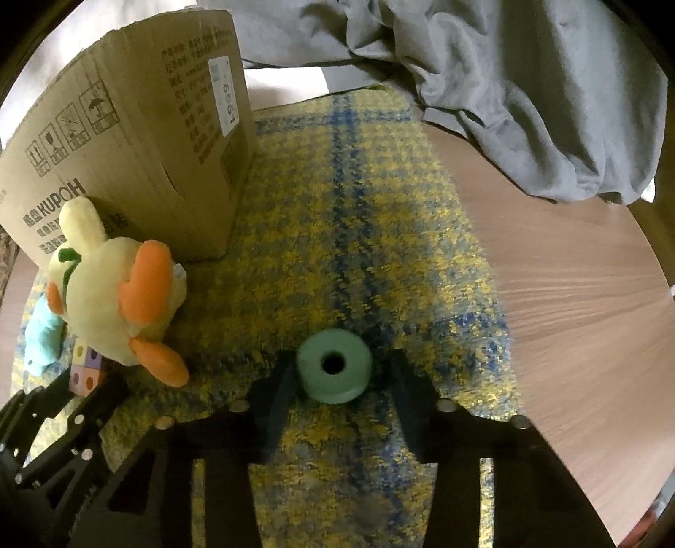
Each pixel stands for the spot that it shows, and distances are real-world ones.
The straight-line distance between the spot at pixel (364, 99) and the spot at pixel (135, 326) is three hundred sixty millimetres.
The photo places the spot at pixel (527, 198) at a depth of one hundred ninety-seven millimetres.
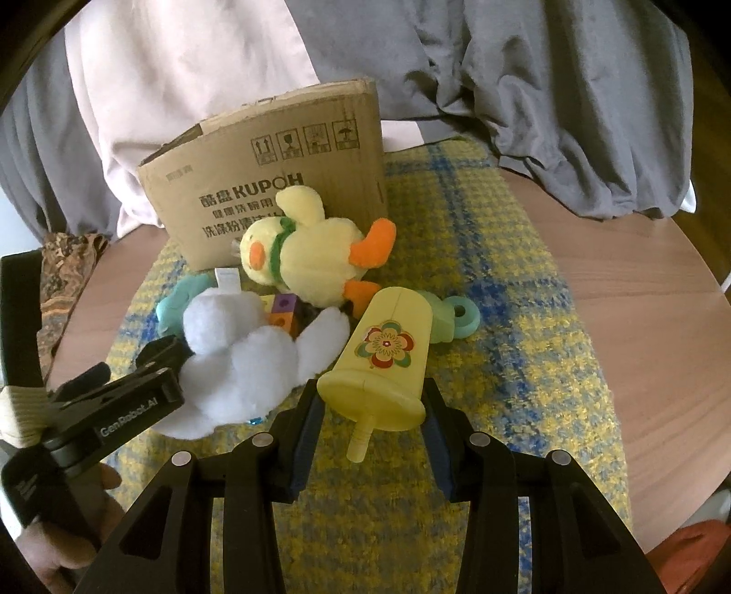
The straight-line distance between the spot at pixel (598, 298) and the spot at pixel (353, 196) is two hundred fifty-three millimetres.
The photo places the spot at pixel (219, 446) at a depth of one hundred seventy-two millimetres.
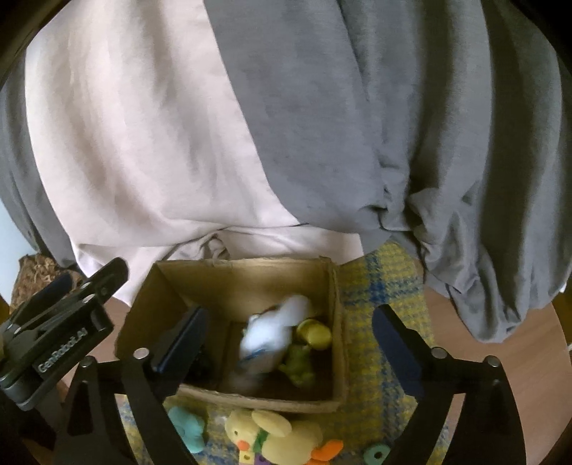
The straight-line distance between the spot at pixel (126, 148) and the spot at pixel (261, 267) is two hundred eighty-four millimetres.
The photo places the spot at pixel (261, 267) at a depth of two hundred forty-two millimetres.
